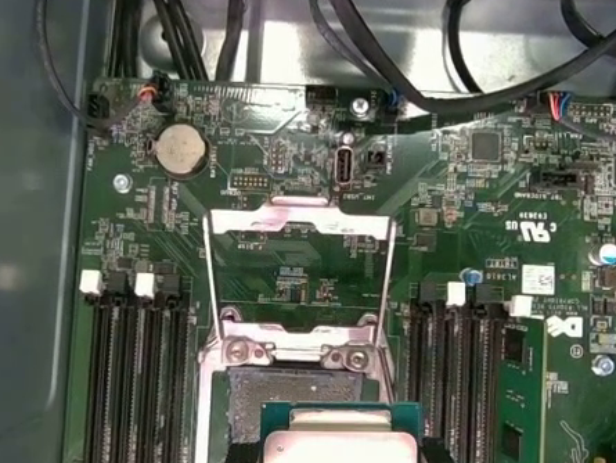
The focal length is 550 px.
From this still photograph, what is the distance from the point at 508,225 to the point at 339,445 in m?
0.12

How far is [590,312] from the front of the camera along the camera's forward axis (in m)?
0.22

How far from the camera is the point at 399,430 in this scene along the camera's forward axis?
15.1 cm

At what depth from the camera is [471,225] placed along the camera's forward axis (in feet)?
0.72

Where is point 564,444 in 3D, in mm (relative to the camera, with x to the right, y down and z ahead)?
(100, 83, 212)

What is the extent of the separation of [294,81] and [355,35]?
0.226 feet

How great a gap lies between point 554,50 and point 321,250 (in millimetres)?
136

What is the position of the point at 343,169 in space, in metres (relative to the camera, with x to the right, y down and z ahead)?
(0.014, -0.024, 0.213)

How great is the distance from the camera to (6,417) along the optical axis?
0.18 meters

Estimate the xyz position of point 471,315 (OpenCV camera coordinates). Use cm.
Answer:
(6.2, 3.2, 20.8)

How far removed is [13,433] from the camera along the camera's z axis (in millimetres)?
182

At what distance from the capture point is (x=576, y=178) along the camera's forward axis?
21.2cm

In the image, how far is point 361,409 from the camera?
0.15 m

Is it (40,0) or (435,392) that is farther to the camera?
(435,392)

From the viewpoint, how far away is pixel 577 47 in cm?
24.0

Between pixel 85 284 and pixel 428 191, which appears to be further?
pixel 428 191

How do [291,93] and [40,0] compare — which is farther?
[291,93]

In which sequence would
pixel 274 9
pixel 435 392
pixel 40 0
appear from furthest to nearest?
pixel 274 9
pixel 435 392
pixel 40 0

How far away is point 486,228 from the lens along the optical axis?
22.0 cm

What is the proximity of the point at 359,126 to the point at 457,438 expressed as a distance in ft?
0.42

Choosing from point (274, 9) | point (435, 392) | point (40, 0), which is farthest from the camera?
point (274, 9)

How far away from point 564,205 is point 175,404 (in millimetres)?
173

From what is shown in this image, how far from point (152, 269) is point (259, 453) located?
99mm
